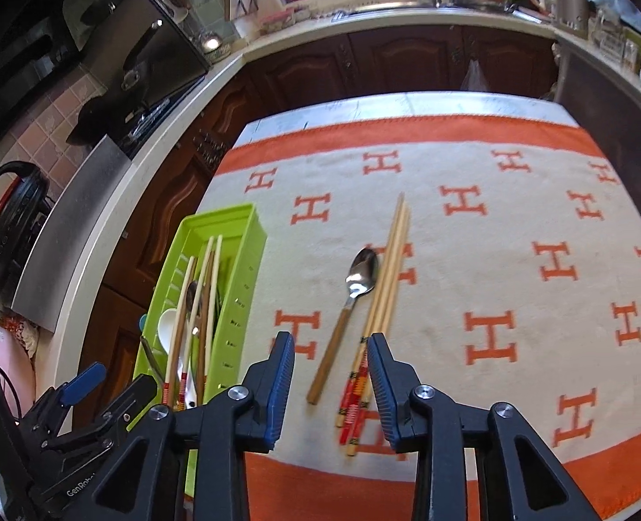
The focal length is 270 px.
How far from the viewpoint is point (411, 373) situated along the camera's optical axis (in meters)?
0.087

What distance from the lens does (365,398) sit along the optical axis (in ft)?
0.632

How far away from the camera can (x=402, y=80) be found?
0.740 m

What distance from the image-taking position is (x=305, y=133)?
1.381 feet

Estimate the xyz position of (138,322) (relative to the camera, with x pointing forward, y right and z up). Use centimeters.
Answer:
(39.5, -32.8, -10.5)

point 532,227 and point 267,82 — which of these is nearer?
point 532,227

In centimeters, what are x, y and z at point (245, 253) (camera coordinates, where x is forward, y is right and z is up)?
(27.1, -7.7, 0.7)

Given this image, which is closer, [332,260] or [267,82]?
[332,260]

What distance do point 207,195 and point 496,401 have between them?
471 millimetres

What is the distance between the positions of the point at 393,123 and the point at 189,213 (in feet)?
1.497

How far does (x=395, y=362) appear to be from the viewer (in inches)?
3.70

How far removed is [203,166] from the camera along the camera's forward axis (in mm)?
591

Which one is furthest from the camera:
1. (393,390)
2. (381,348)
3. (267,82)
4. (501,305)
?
(267,82)

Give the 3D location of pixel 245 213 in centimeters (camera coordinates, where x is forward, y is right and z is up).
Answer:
(30.0, -8.6, 5.4)

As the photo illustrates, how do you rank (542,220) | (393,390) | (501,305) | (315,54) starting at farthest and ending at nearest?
(315,54) > (542,220) > (501,305) > (393,390)

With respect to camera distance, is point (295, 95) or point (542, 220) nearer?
point (542, 220)

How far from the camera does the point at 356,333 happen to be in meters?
0.228

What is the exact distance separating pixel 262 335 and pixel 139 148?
1.666 feet

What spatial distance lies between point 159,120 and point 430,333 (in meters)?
0.711

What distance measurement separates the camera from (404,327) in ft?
0.712

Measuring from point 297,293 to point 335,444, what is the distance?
14.7cm

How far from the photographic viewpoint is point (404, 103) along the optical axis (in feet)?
1.320

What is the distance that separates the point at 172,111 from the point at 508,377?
80.2cm
